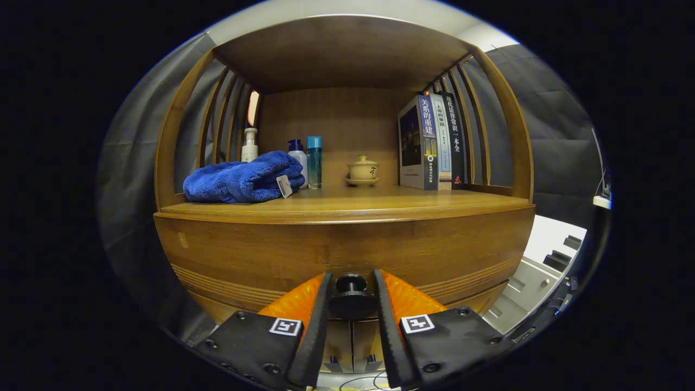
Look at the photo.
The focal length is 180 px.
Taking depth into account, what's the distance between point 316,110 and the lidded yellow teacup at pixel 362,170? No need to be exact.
~294 millimetres.
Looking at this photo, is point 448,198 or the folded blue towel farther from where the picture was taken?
Point 448,198.
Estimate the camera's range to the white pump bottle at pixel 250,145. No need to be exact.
~403 millimetres.
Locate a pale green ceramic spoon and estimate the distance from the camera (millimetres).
The camera can't see the pale green ceramic spoon from here.
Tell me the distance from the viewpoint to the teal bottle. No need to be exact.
~442 millimetres.
